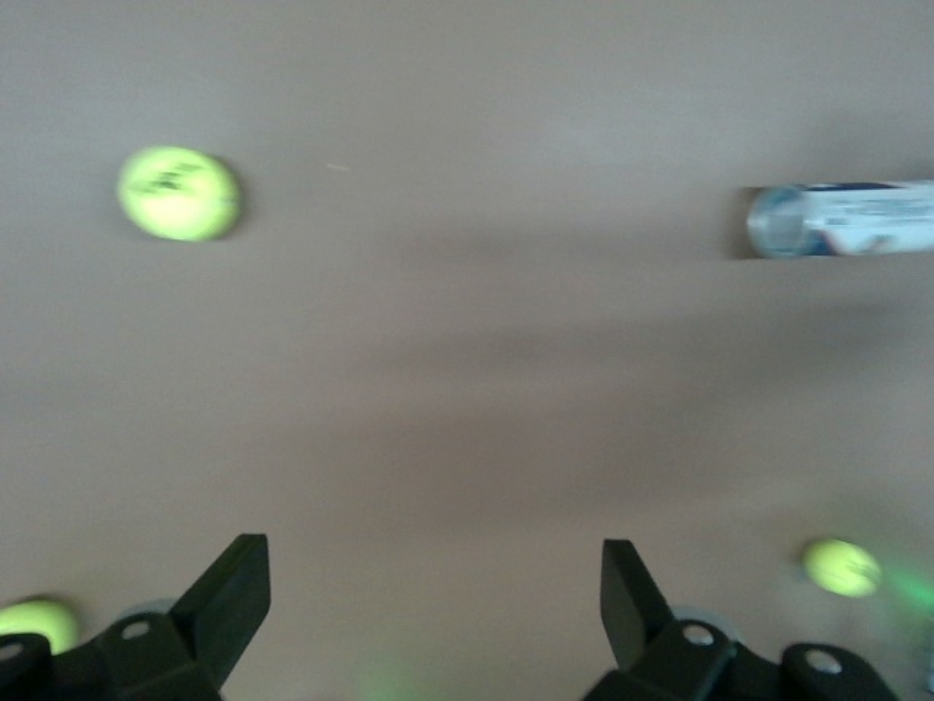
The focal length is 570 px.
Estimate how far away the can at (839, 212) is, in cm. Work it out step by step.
Real span ≈ 7.2 cm
Opposite edges: (839, 183), (841, 256)
Span in pixels = √((841 − 839)² + (256 − 183)²) = 73 px
Depth = focal length × real span ÷ span in pixels = 570 × 7.2 ÷ 73 = 56.2 cm
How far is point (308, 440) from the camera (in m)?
0.540
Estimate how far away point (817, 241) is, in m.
0.549
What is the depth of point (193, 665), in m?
0.088
